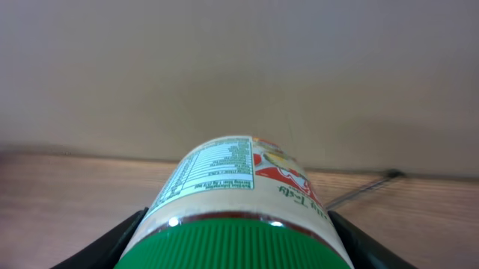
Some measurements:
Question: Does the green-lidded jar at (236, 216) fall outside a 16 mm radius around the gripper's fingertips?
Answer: yes

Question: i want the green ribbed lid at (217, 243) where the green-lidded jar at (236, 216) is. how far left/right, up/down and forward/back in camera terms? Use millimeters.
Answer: right 4 mm / up 4 mm / forward 6 mm

